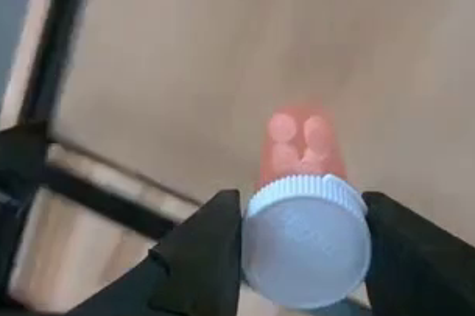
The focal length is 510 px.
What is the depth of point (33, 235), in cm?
39.9
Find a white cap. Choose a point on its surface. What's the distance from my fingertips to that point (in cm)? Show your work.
Where the fingertips would meet: at (310, 216), depth: about 11.0 cm
White cap: at (307, 235), depth: about 9.5 cm
Ahead = object depth - fingertip depth = 9.5 - 11.0 = -1.5 cm
Right of the fingertips: about -0.2 cm
Down from the fingertips: about 0.1 cm
Straight-line distance = sqrt(ahead^2 + right^2 + down^2) = sqrt((-1.5)^2 + (-0.2)^2 + 0.1^2) = 1.5 cm
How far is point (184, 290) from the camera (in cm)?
6.4
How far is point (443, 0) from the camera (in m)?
0.295
